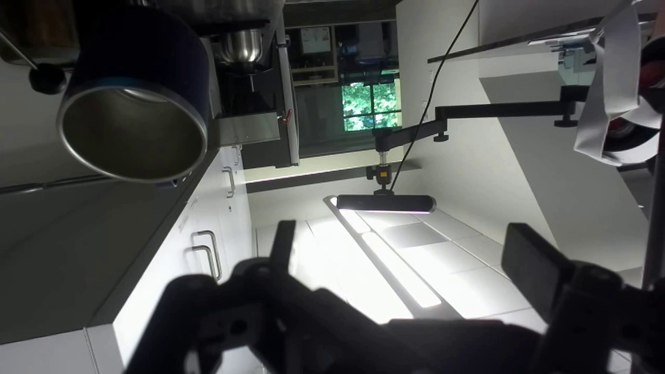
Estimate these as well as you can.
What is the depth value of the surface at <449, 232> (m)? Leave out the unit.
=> 3.75
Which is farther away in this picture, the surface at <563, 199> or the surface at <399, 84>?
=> surface at <399, 84>
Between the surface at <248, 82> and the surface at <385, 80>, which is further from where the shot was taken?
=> surface at <385, 80>
